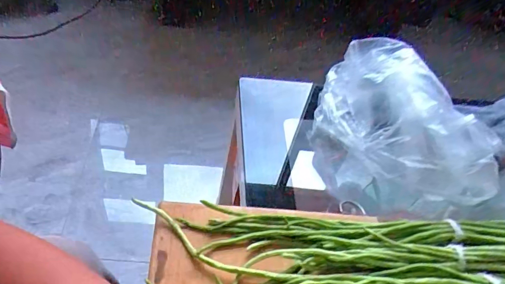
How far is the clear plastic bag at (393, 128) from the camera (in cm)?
60.1
